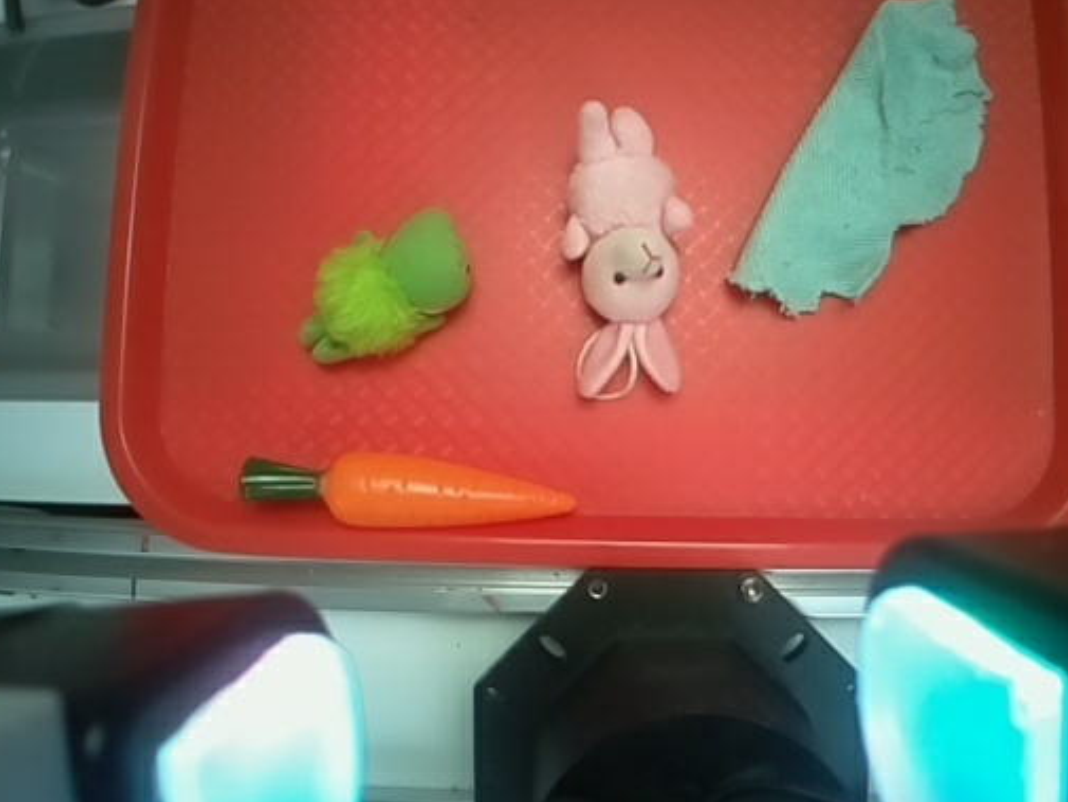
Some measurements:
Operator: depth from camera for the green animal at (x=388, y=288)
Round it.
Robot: 25 cm
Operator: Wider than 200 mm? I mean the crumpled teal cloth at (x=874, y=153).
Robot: Nope
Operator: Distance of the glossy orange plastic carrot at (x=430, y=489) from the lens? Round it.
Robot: 26 cm
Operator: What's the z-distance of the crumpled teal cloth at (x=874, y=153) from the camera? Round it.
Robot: 28 cm
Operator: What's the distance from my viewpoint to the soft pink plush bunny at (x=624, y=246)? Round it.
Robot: 25 cm
